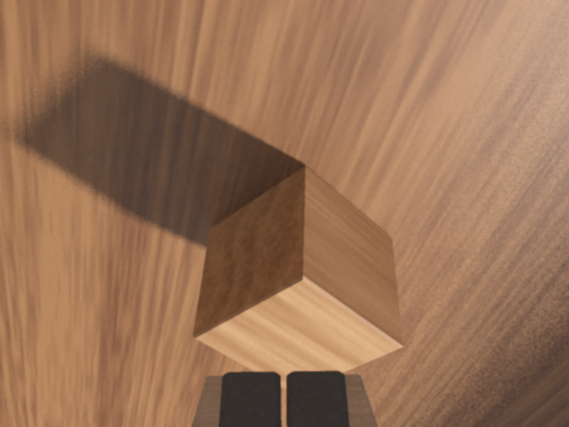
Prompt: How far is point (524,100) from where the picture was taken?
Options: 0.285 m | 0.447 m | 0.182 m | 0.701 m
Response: 0.182 m

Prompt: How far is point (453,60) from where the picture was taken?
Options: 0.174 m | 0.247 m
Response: 0.174 m

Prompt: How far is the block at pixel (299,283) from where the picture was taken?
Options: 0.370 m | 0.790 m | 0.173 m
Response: 0.173 m

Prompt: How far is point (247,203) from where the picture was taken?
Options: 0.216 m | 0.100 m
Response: 0.216 m

